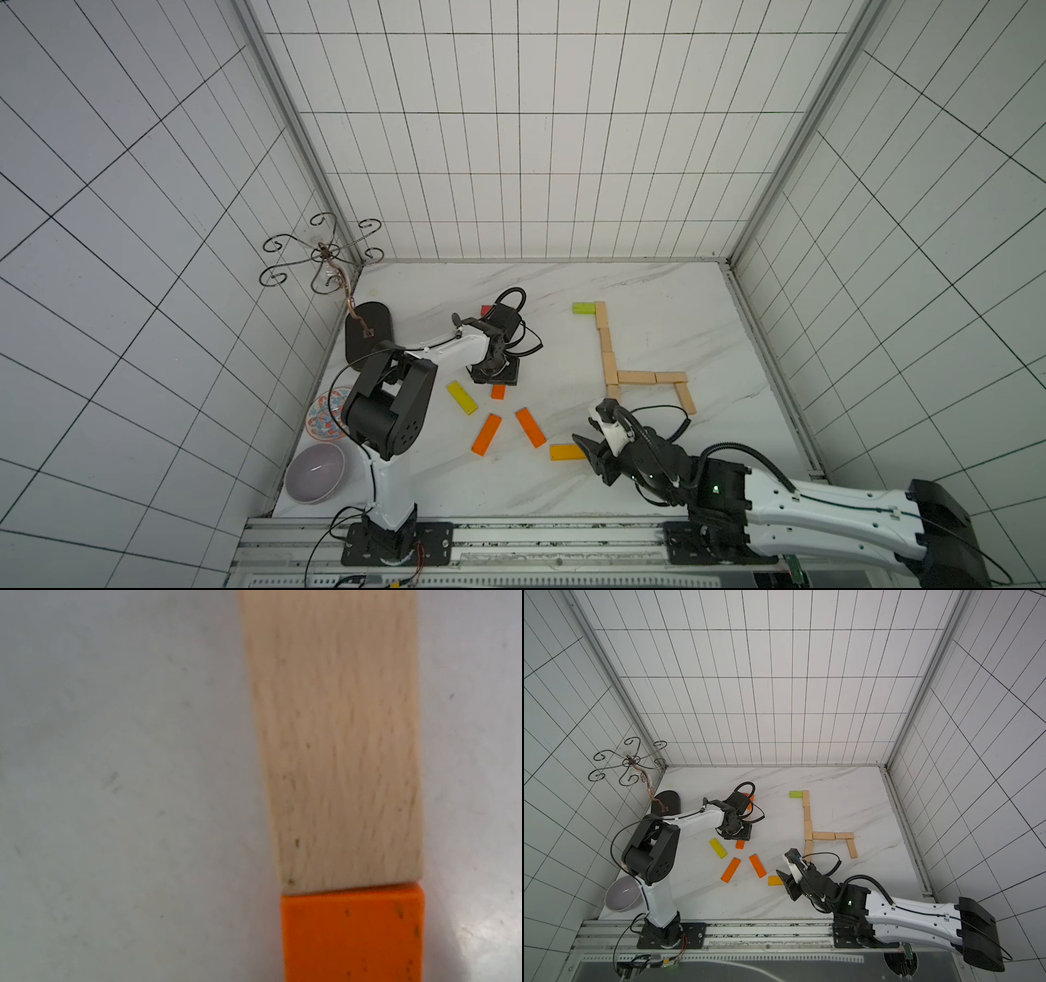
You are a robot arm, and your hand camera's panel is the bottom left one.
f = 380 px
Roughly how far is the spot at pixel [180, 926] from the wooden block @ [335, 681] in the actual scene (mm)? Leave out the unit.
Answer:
61
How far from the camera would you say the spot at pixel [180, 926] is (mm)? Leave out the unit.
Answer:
91
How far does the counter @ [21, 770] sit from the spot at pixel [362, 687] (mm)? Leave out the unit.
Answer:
68
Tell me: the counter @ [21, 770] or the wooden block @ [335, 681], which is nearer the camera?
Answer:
wooden block
